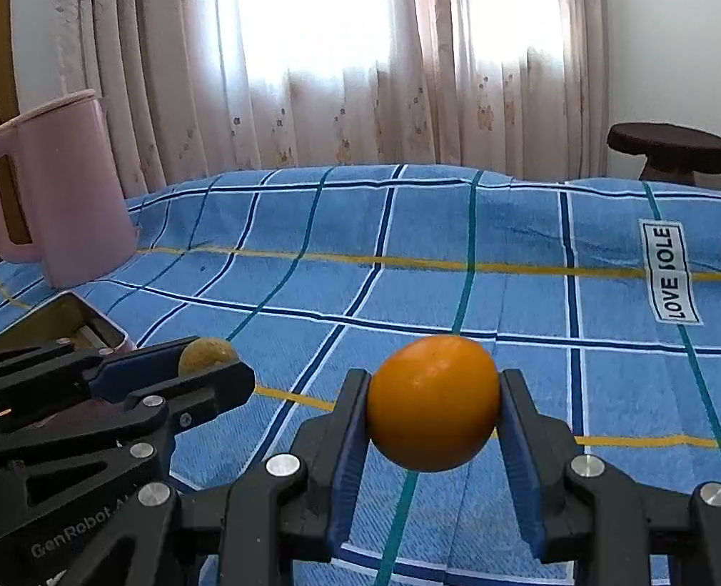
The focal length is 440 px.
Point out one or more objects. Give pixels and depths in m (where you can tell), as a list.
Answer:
- pink jug (54,191)
- tin (68,323): 0.324 m
- brown fruit (205,354): 0.169 m

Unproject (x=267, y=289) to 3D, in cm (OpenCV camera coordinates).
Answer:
(-7.9, -0.2, 36.4)

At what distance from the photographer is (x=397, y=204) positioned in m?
0.378

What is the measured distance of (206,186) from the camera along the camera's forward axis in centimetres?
49.4

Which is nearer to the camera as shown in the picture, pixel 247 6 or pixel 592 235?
pixel 592 235

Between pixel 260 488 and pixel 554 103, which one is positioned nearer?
pixel 260 488

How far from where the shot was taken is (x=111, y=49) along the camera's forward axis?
2.627 feet

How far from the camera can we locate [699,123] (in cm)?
162.1

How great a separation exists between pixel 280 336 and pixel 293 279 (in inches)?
3.14

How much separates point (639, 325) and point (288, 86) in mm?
1191

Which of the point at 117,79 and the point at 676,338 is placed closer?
the point at 676,338

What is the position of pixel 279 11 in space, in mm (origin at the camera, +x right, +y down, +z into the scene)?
(-257, -771, 1031)

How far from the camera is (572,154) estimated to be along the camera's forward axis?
6.328 feet

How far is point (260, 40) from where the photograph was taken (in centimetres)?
103.3

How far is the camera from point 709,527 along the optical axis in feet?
0.159

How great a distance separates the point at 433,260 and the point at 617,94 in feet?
7.608

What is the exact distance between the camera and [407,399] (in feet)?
0.338

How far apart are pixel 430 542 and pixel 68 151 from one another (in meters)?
0.502
